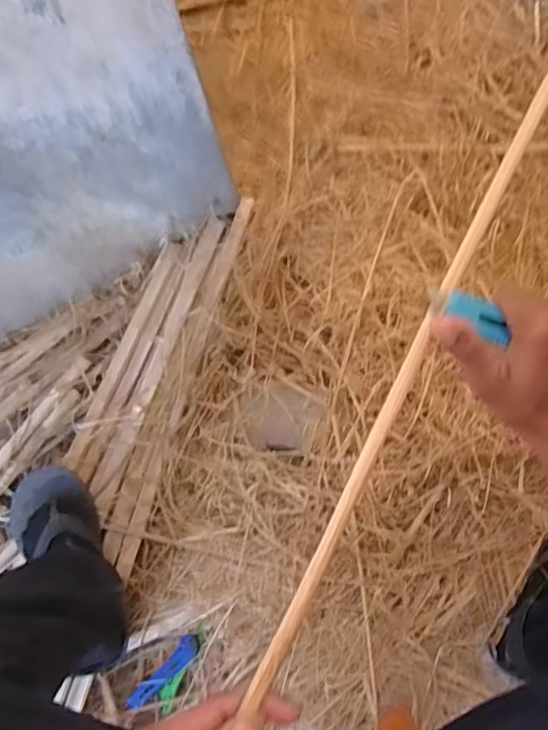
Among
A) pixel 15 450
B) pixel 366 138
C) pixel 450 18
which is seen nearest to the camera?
pixel 15 450

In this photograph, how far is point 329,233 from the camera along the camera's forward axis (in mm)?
975

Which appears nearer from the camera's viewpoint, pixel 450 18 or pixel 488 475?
pixel 488 475

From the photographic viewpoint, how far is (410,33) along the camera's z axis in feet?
3.951

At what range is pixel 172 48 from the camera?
810mm

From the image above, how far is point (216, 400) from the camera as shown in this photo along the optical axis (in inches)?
36.38

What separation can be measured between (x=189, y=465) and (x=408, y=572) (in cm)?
37.3

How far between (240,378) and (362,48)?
0.729 metres

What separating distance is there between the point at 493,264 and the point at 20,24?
2.061 feet

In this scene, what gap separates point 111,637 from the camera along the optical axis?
74.7 cm

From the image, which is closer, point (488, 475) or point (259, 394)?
point (488, 475)

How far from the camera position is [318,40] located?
1241 millimetres

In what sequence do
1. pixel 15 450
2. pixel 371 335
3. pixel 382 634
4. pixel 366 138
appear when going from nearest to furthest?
pixel 382 634
pixel 371 335
pixel 15 450
pixel 366 138

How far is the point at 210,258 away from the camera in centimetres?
102.9

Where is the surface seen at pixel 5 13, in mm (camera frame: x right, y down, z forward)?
(-259, -340, 700)

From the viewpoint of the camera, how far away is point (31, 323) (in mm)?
1026

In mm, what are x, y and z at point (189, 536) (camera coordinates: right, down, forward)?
(-125, 266, 861)

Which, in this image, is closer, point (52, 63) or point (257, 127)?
point (52, 63)

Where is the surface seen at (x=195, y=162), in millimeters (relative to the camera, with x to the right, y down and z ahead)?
(-107, -289, 954)

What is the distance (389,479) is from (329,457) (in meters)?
0.100

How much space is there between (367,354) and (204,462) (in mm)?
300

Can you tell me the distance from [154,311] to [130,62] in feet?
1.142

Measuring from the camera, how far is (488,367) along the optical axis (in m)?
0.323
